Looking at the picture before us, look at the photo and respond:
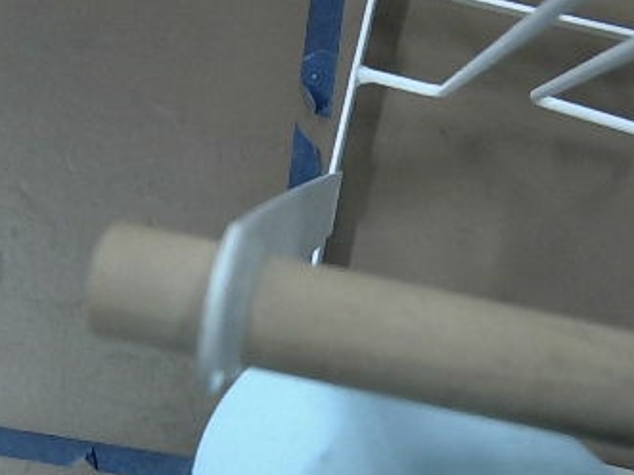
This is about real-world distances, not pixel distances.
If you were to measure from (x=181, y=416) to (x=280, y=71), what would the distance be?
113mm

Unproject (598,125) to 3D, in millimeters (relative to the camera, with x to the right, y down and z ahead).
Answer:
(83, -33, 259)

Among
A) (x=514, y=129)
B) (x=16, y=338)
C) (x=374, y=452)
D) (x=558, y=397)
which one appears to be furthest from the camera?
(x=16, y=338)

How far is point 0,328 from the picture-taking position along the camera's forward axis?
0.948ft

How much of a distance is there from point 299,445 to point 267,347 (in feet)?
0.222

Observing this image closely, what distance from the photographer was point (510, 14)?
257 mm

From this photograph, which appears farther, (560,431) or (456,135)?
(456,135)

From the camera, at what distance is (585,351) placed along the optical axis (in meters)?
0.093

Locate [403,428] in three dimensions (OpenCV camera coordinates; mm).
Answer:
(14, 32, 145)

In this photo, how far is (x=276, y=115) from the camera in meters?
0.271

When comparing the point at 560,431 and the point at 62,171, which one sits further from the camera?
the point at 62,171

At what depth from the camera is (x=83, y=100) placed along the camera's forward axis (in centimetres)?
27.7

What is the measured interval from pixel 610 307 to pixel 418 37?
99mm

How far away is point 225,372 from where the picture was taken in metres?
0.097

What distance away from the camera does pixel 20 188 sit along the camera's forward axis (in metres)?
0.283

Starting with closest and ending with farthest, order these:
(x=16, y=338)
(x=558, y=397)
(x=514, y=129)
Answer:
(x=558, y=397)
(x=514, y=129)
(x=16, y=338)

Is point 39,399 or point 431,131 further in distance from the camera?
point 39,399

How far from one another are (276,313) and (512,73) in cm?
18.5

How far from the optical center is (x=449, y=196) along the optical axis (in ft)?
0.874

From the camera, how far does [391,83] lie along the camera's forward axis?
0.860 feet

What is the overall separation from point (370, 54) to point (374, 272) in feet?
0.213

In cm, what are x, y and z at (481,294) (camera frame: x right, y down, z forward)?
(5.0, 1.7, 26.8)

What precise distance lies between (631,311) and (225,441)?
5.65 inches
